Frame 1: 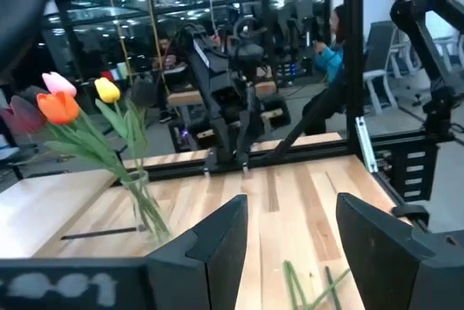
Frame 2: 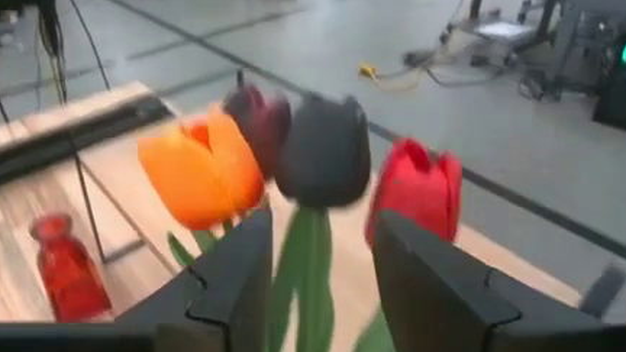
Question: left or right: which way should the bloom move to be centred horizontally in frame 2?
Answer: left

